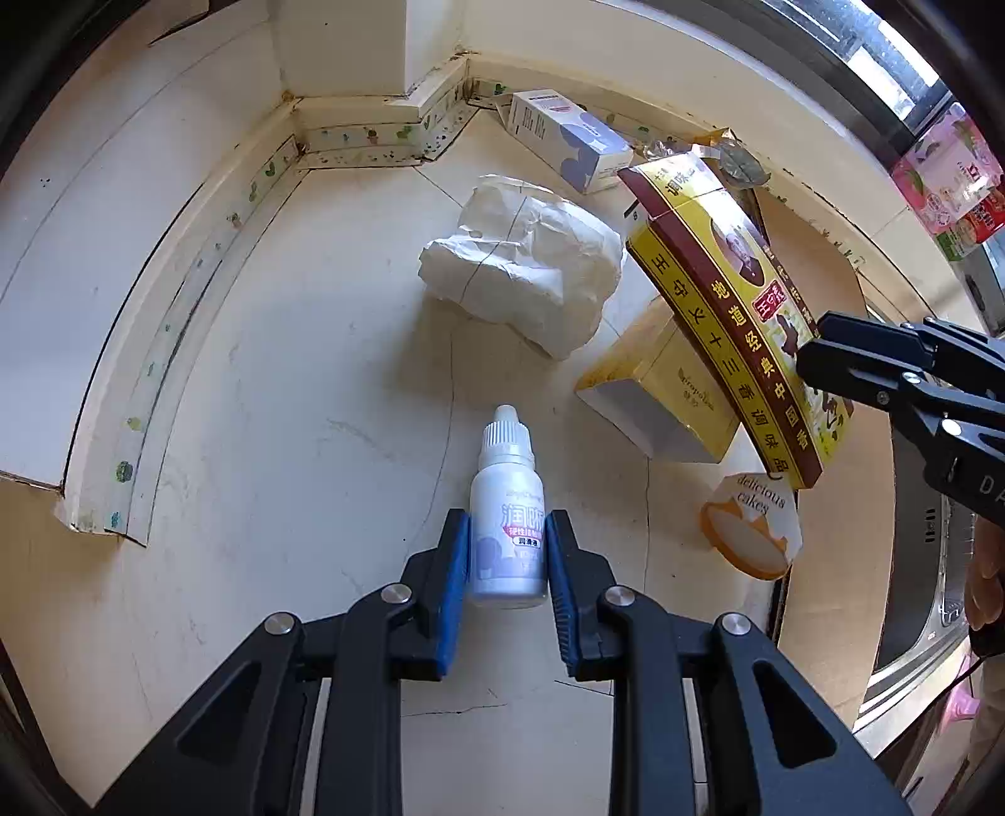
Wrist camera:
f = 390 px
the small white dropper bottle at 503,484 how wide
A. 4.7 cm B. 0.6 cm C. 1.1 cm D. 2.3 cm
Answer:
D. 2.3 cm
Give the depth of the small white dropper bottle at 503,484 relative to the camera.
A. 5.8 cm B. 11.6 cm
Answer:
B. 11.6 cm
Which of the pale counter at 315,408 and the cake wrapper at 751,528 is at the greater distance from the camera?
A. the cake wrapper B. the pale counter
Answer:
B. the pale counter
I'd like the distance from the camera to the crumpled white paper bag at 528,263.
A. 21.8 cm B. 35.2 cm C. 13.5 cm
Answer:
C. 13.5 cm
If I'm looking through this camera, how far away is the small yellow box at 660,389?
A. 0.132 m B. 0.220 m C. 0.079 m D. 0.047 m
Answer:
A. 0.132 m
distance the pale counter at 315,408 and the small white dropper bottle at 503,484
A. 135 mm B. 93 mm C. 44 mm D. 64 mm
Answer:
B. 93 mm
